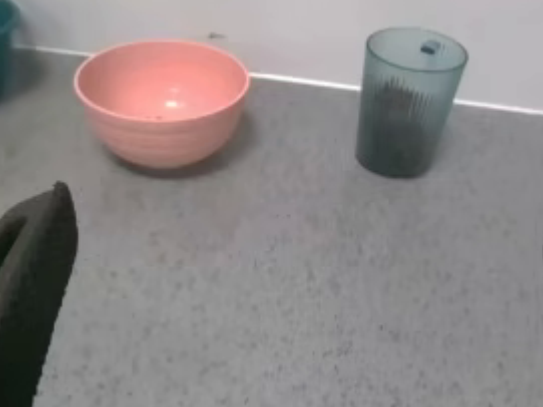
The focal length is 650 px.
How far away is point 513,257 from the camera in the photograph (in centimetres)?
51.6

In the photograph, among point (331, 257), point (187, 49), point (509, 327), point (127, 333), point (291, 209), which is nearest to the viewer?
point (127, 333)

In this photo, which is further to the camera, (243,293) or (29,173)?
(29,173)

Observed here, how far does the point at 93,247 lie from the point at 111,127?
98 mm

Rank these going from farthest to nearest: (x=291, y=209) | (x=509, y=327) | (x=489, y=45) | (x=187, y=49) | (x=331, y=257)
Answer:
1. (x=489, y=45)
2. (x=187, y=49)
3. (x=291, y=209)
4. (x=331, y=257)
5. (x=509, y=327)

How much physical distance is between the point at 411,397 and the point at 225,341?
125 mm

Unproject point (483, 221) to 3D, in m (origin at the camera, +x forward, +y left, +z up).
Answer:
(0.552, -0.179, -0.016)

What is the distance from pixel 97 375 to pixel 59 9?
0.48 meters

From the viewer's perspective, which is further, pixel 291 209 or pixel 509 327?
pixel 291 209

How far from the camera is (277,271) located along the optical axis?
485 mm

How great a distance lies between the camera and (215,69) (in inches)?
24.07

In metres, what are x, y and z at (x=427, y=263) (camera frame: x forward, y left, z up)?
(0.502, -0.120, -0.047)

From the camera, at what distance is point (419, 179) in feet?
1.96

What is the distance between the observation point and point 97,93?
57.9 cm

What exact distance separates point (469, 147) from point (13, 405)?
0.61m

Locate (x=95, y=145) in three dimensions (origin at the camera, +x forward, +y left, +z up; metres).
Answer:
(0.607, 0.164, 0.053)

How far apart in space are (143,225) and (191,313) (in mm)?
105

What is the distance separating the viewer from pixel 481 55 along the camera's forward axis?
685 millimetres

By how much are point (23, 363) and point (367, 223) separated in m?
0.46

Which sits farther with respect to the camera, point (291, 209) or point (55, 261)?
point (291, 209)

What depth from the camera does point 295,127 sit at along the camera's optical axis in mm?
657

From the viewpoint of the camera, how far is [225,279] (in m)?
0.47

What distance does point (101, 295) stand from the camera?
1.489 feet
